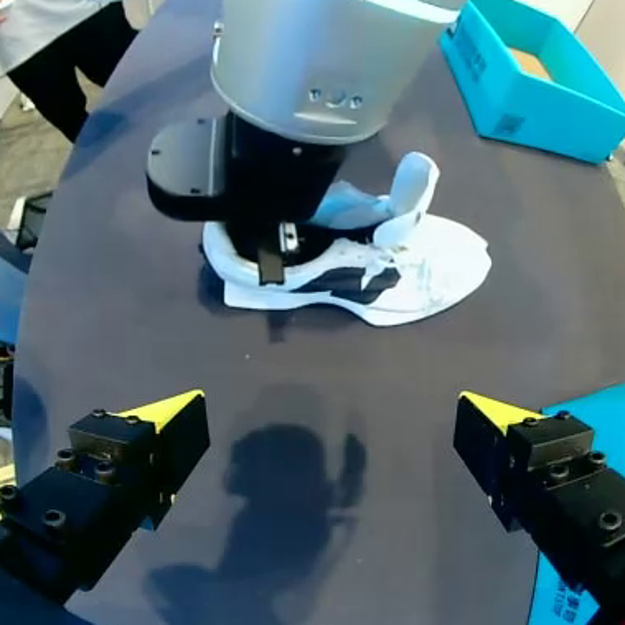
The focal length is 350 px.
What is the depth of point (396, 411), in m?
0.327
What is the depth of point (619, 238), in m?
0.457
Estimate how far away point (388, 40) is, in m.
0.104
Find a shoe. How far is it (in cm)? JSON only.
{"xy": [421, 263], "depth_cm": 31.6}
